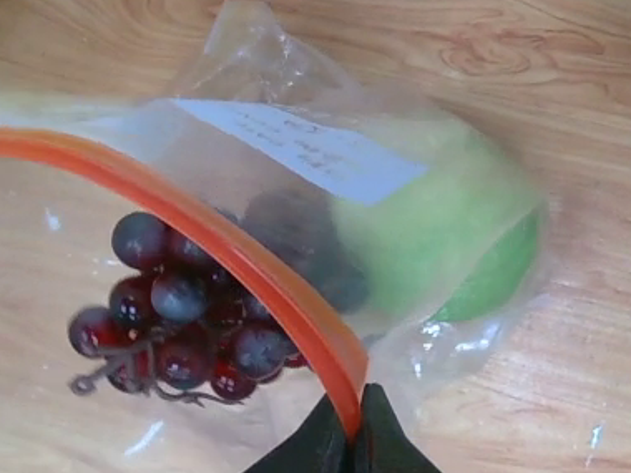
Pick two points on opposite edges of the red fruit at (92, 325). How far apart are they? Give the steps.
Physical size ≈ 1.5 cm
Edge pixels: (86, 310), (102, 348)
Size in pixels = √((102 − 86)² + (348 − 310)²) = 41 px
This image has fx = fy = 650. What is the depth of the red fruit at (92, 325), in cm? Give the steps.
Distance from the camera = focal length × physical size / size in pixels = 650 × 1.5 / 41 = 23.8 cm
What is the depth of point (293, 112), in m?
0.348
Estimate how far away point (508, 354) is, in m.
0.354
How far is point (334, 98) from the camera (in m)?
0.342
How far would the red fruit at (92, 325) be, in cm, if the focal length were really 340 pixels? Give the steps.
Distance from the camera = focal length × physical size / size in pixels = 340 × 1.5 / 41 = 12.4 cm
